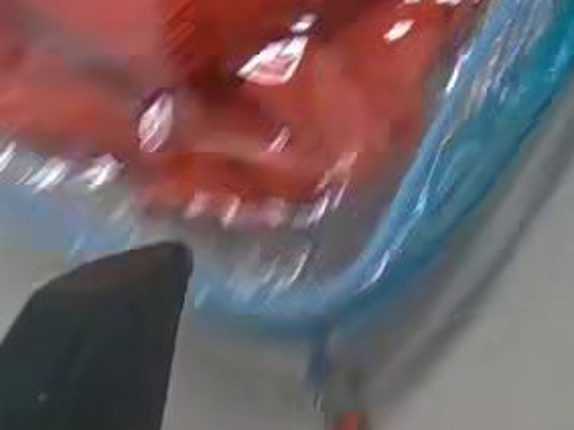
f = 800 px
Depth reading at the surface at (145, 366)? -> Around 0.085m.
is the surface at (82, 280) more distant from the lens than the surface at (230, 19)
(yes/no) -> No.
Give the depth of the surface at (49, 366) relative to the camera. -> Around 0.070m.
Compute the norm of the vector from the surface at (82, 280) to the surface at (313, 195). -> Around 0.119m.
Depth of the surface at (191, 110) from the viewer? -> Around 0.216m.
